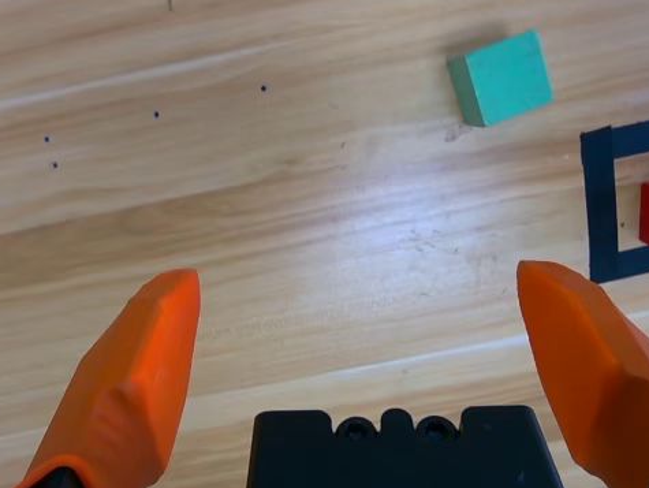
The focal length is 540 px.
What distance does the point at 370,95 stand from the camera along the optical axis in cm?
32.9

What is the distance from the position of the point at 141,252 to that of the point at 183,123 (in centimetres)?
8.7

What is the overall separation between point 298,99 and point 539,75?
0.137 meters

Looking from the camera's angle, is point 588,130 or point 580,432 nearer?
point 580,432

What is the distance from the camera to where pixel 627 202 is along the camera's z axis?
1.147ft

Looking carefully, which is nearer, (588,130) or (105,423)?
(105,423)

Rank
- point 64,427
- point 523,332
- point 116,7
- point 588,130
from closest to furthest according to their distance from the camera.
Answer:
point 64,427
point 116,7
point 588,130
point 523,332

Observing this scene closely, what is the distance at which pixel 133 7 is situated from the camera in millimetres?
314

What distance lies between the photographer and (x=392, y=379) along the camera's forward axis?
0.377 meters

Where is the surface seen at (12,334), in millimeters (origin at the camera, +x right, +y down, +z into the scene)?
(-211, 61, 360)

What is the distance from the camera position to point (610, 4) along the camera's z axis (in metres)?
0.319

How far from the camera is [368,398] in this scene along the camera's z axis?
1.246 feet

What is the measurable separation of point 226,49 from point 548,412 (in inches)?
13.07

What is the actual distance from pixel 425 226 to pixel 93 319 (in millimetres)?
229

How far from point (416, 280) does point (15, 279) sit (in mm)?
264

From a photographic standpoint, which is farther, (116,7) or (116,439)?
(116,7)

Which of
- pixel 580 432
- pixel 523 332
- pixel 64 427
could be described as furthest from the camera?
pixel 523 332

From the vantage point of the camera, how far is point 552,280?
0.399 feet

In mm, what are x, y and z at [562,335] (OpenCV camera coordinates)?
(52, 20, 116)

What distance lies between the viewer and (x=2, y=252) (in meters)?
0.346

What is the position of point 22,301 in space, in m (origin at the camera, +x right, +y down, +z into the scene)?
(-0.201, 0.038, 0.355)

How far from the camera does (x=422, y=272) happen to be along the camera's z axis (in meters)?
0.358

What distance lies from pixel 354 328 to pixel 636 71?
240 mm
